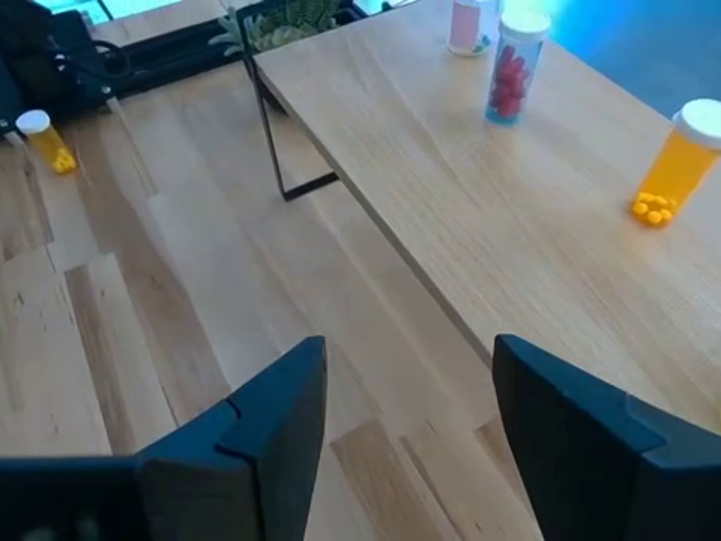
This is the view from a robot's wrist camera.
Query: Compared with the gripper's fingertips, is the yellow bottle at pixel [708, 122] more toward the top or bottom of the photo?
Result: top
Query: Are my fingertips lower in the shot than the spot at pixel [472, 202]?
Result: yes
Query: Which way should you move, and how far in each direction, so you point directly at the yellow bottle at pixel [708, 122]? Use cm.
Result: right: 13.5, then up: 4.3
